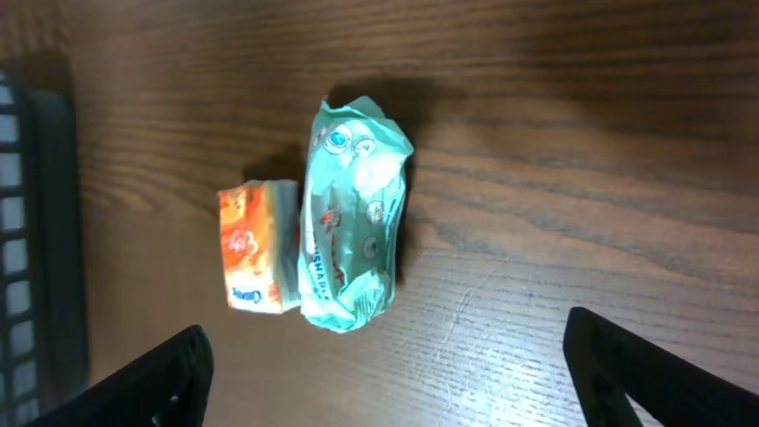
Gripper's trailing side when heading for the orange packet located at (256, 205), camera view: right or left? right
Were the orange packet located at (256, 205) exchanged with an item placed at the very middle of the picture, in which direction, left or right, would the orange packet located at (256, 205) be carried? right
